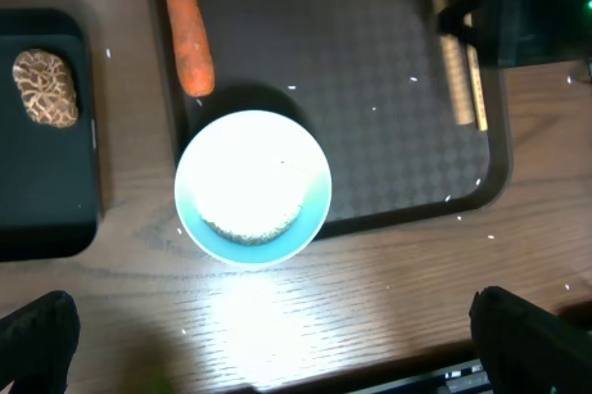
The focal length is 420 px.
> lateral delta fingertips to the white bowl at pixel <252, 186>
0.019 metres to the left
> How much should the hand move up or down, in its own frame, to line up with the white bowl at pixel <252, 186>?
0.102 metres down
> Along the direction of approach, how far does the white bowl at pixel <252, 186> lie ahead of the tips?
0.240 metres
